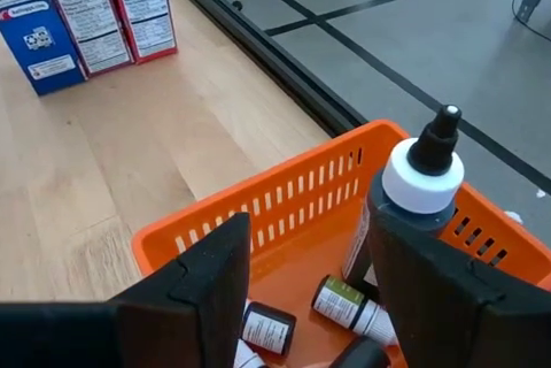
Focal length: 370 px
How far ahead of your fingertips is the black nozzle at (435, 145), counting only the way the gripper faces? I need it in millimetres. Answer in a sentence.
In the gripper's forward direction, the gap from the tips to the black nozzle at (435, 145) measures 23 mm.
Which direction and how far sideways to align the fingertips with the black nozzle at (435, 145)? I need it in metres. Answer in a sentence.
Measured left/right from the fingertips, the black nozzle at (435, 145) sits 0.044 m right.
